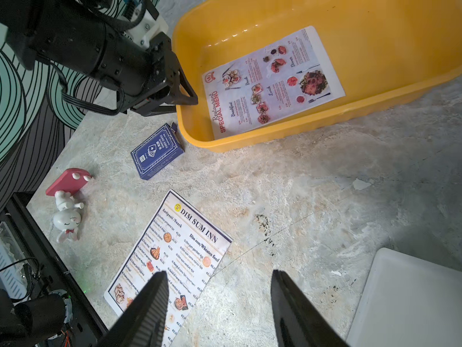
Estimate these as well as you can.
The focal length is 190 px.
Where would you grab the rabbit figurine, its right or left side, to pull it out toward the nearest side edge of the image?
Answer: Left.
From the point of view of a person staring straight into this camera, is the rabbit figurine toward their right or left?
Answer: Right.
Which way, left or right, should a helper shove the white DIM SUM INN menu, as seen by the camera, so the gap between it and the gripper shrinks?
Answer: Right.
